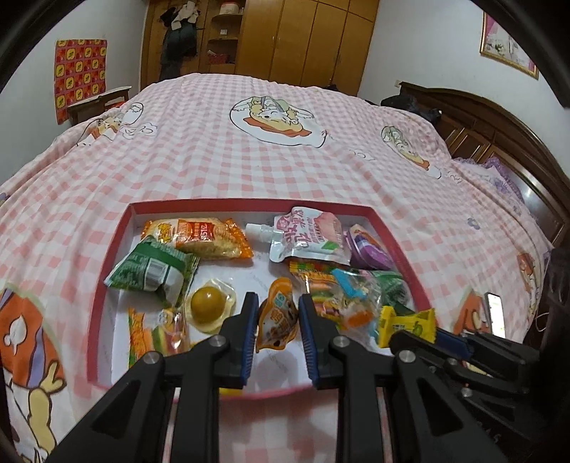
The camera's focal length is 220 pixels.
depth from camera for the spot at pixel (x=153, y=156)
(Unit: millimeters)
Approximately 300 millimeters.
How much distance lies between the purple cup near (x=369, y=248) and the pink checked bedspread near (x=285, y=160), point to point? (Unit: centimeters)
I get 24.5 centimeters.
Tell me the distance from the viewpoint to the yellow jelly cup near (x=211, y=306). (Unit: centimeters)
The depth is 14.7 centimeters.
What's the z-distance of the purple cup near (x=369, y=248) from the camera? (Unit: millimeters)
Somewhere near 189 millimeters.
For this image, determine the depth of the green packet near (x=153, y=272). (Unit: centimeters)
13.4 centimeters from the camera.
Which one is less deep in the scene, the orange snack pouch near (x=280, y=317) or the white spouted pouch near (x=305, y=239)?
Should be the orange snack pouch.
